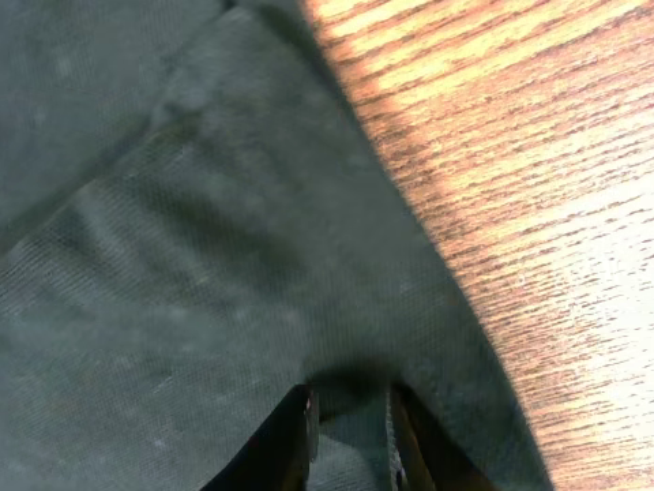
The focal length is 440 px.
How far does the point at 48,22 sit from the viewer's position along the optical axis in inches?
3.54

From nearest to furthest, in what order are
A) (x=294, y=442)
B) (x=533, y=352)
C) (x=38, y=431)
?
1. (x=294, y=442)
2. (x=533, y=352)
3. (x=38, y=431)

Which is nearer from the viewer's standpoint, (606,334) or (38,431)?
(606,334)

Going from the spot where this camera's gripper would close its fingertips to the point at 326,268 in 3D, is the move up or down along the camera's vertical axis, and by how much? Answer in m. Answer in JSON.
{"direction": "up", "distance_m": 0.030}

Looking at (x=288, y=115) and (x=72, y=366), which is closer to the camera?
(x=288, y=115)

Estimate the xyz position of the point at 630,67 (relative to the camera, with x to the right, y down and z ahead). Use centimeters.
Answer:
(5.5, -3.2, 7.6)

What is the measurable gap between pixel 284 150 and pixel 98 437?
3.58 inches

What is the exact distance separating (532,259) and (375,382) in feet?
0.14

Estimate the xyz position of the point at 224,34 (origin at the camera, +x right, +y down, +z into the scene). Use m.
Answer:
(-0.019, -0.039, 0.083)

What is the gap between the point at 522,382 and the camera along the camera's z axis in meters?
0.10

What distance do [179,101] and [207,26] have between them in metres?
0.01

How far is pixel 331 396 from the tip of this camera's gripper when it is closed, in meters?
0.008

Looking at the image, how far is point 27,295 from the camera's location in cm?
10.6

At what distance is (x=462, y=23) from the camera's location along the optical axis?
0.08 metres

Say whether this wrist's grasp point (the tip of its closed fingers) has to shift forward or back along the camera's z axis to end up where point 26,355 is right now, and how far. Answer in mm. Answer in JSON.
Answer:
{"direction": "forward", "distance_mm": 19}

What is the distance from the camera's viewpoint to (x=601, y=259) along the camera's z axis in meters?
0.09

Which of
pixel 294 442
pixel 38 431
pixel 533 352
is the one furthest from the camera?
pixel 38 431

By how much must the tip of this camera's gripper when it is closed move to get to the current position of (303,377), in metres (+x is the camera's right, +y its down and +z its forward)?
(-0.011, -0.004, 0.007)

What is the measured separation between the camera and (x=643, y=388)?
0.09 m

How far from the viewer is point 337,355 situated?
0.10 metres

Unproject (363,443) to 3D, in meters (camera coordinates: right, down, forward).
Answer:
(0.009, 0.047, 0.104)

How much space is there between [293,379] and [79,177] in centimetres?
6.5

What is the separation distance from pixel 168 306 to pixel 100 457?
52 millimetres

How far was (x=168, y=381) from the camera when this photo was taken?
0.11 metres

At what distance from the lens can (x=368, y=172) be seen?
0.283 feet

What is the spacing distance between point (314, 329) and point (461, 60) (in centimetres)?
6.2
